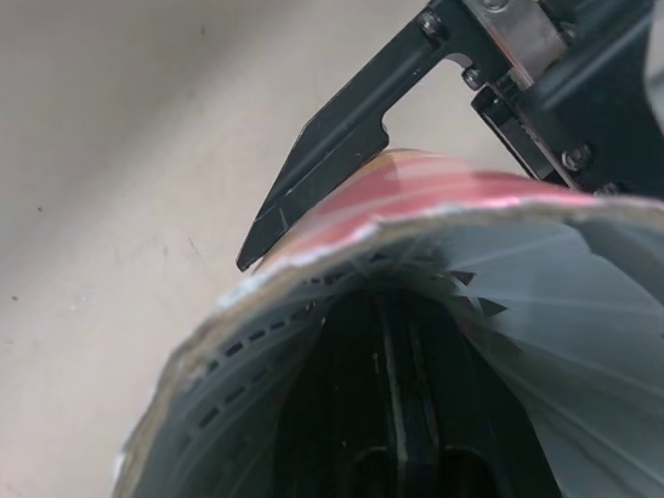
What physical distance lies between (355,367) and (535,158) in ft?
0.21

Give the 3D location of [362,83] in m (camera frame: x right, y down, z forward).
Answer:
(0.006, -0.035, 0.101)

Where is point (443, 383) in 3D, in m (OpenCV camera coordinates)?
(0.015, 0.018, 0.064)

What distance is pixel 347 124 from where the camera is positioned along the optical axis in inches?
4.00

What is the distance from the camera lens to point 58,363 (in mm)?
166

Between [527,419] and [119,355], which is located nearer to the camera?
[527,419]

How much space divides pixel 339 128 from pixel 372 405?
0.204ft

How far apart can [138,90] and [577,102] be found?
0.15 m

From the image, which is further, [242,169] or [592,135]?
[242,169]

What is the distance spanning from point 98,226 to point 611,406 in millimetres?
166

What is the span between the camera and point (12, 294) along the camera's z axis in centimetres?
16.4

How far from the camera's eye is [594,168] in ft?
0.29

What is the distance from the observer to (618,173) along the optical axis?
0.09 meters

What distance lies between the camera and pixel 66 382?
16.6 cm

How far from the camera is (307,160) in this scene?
104 millimetres

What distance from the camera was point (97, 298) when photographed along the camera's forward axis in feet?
0.56

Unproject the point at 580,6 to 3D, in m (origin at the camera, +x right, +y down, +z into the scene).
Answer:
(0.047, -0.045, 0.088)

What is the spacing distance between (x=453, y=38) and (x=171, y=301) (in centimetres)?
13.2

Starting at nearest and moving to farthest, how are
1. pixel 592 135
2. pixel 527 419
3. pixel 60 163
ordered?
pixel 527 419
pixel 592 135
pixel 60 163

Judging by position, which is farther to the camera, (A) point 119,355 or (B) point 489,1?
(A) point 119,355

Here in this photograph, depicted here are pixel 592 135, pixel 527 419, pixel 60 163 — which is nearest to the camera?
pixel 527 419

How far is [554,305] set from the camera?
3.09 inches
